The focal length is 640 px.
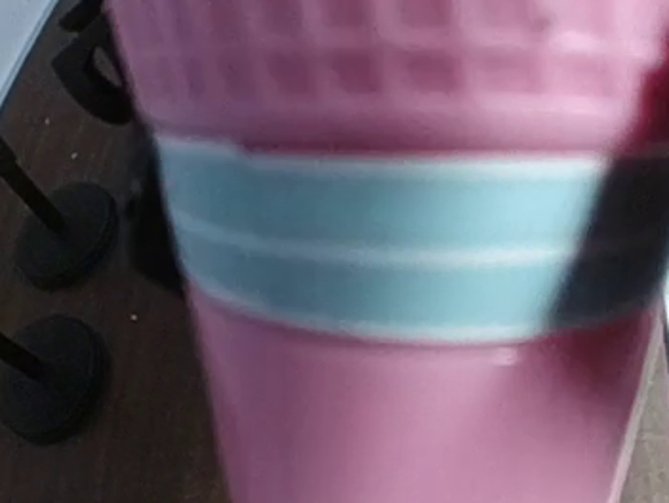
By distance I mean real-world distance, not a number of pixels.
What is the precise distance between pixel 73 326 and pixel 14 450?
0.117m

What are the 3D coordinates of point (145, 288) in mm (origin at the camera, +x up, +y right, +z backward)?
(-30, -160, -528)

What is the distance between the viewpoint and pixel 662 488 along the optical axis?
1.164 ft

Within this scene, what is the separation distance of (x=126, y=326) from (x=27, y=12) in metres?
0.573

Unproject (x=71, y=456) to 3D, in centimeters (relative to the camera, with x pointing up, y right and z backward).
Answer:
(-15.6, -21.1, -46.2)

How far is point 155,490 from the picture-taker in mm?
433

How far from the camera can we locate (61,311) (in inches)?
21.16

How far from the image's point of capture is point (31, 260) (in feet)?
1.830

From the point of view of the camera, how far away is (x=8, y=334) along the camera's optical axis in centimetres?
53.9

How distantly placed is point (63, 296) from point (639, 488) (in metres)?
0.491

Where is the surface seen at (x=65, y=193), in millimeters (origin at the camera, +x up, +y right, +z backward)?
(59, -262, -590)

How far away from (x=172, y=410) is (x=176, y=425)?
0.013m

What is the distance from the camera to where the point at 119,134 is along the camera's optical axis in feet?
2.095

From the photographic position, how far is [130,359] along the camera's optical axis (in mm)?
494

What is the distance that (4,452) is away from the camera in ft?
1.565

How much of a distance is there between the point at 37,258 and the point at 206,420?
0.241 metres

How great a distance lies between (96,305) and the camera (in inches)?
20.89
